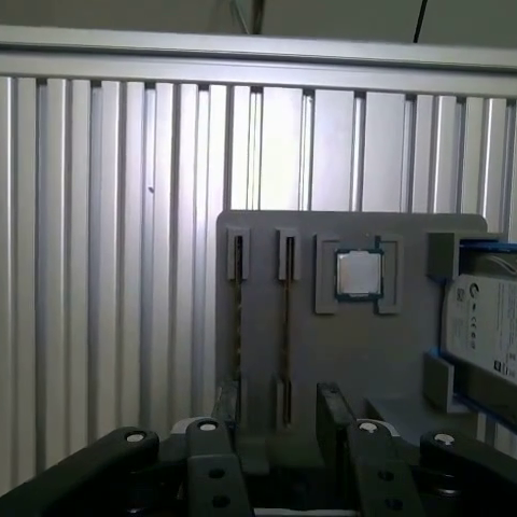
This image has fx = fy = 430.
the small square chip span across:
3.3 cm
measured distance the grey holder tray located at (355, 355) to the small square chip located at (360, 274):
6.5 cm
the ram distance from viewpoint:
31.7 cm
